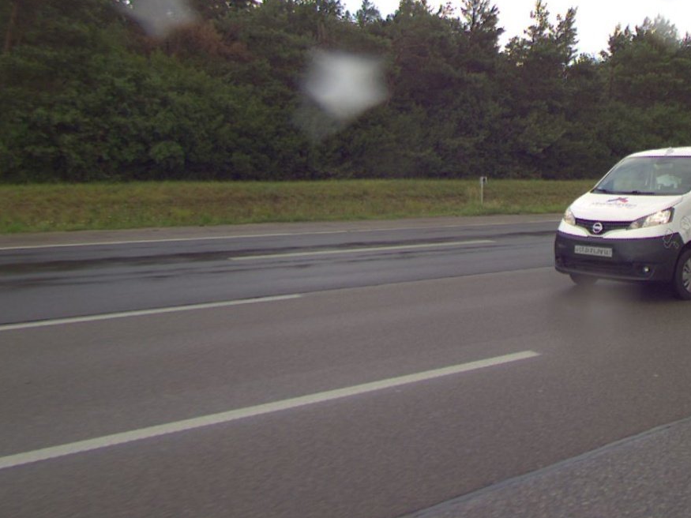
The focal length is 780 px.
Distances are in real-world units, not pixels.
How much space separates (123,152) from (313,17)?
91.3 feet

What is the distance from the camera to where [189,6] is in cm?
3435

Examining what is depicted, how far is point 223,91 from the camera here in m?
30.7

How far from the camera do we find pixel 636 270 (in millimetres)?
9006

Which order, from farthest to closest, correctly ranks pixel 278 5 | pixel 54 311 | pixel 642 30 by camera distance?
pixel 642 30 → pixel 278 5 → pixel 54 311

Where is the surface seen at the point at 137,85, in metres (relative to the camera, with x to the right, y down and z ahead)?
(-7.52, -6.10, 29.04)

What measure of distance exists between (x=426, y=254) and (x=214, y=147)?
1813 cm

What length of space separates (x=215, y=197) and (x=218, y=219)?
438 cm

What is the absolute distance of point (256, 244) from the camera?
1528 cm

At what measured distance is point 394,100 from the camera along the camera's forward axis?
127 feet

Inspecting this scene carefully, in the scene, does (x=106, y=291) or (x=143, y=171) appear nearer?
(x=106, y=291)

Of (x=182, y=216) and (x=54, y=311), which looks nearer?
(x=54, y=311)

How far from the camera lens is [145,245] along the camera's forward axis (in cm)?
1528

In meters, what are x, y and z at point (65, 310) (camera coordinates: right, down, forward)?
(-2.86, 0.49, 8.58)

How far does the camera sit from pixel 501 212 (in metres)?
26.4

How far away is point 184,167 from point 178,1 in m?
14.2

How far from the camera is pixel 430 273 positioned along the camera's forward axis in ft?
36.5

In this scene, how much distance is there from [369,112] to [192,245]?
21199 mm

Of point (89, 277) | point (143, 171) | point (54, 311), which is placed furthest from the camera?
point (143, 171)

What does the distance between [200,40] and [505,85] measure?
56.5 ft

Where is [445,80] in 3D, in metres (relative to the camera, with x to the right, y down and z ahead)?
(5.15, -8.84, 39.38)

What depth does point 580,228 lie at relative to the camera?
9.64 metres

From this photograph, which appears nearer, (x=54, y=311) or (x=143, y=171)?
(x=54, y=311)
